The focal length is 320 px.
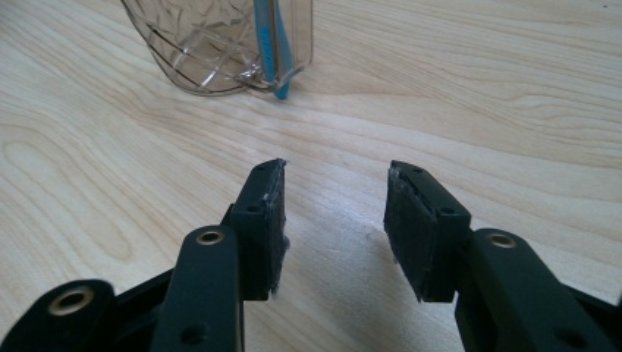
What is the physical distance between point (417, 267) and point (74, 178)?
0.15 meters

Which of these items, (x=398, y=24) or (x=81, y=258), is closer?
(x=81, y=258)

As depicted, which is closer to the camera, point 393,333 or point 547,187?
point 393,333

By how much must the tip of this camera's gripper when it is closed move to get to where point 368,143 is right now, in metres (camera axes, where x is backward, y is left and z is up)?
(-0.029, -0.017, 0.023)

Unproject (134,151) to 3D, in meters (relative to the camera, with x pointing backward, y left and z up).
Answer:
(-0.149, 0.082, 0.012)

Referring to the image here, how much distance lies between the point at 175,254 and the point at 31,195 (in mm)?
78

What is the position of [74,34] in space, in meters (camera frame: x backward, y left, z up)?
(-0.211, 0.158, 0.095)

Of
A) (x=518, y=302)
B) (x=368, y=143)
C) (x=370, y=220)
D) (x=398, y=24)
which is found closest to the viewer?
(x=518, y=302)

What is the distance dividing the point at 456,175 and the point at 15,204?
0.19 m

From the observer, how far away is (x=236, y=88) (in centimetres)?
16.5

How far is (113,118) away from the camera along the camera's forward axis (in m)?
0.16

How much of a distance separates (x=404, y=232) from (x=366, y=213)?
34mm

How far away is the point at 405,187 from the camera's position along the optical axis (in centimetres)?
8.8

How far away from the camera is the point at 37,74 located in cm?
18.9

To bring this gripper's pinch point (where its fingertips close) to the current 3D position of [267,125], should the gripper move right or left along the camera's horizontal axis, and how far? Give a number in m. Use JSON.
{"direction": "left", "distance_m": 0.029}

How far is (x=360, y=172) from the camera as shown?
13.3cm

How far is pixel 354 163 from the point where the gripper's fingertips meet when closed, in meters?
0.03

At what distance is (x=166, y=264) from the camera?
0.12 metres

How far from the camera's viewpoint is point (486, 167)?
130mm

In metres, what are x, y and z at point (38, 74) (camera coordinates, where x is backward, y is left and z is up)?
(-0.189, 0.162, 0.062)

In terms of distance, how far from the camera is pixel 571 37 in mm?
171

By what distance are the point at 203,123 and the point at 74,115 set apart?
0.241 ft

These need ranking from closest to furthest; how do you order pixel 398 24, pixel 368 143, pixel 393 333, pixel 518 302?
pixel 518 302 < pixel 393 333 < pixel 368 143 < pixel 398 24

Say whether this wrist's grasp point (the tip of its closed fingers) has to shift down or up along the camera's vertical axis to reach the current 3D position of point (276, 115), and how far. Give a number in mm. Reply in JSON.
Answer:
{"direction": "up", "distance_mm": 38}

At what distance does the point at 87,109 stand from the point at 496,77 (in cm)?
21.2

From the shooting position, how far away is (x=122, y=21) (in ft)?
0.71

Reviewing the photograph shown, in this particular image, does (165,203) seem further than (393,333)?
Yes
